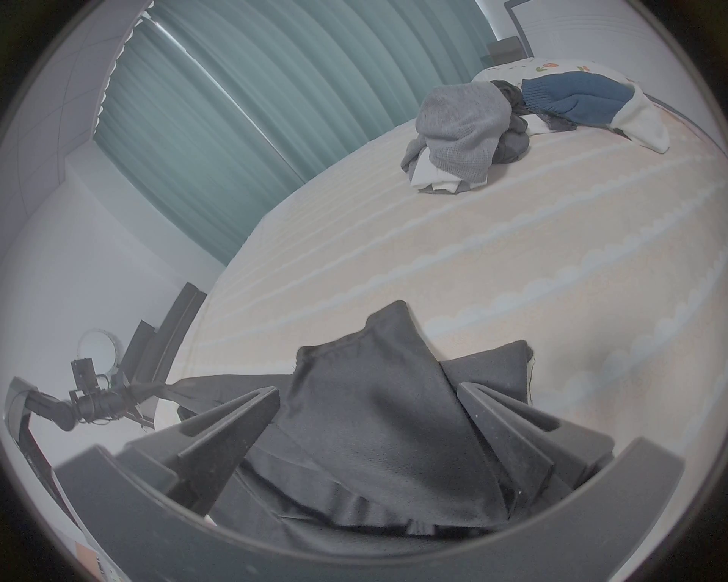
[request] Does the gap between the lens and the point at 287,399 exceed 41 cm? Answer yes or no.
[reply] no
